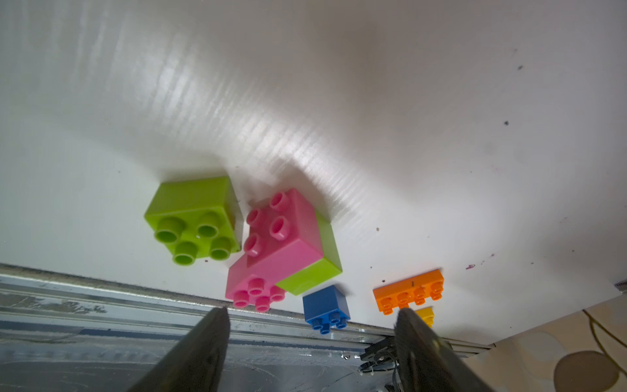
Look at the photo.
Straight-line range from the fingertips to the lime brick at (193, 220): 6.4 centimetres.
